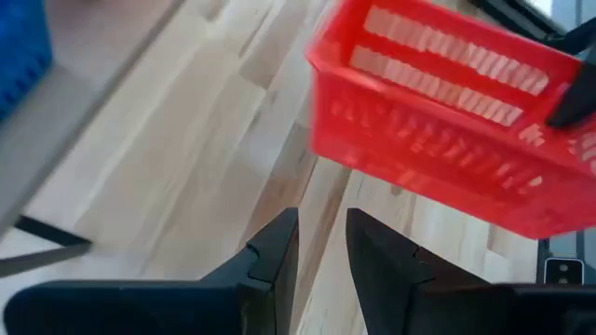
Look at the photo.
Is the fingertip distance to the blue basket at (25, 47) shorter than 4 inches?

No

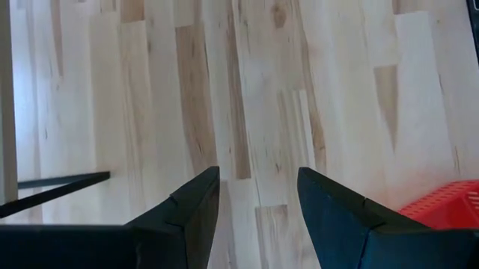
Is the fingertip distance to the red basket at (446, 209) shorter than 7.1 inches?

No

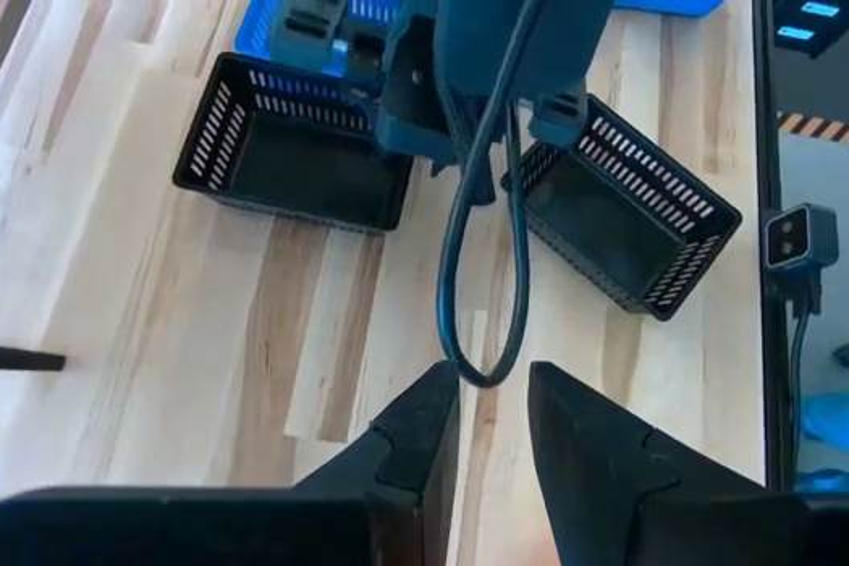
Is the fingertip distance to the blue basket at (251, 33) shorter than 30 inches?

Yes

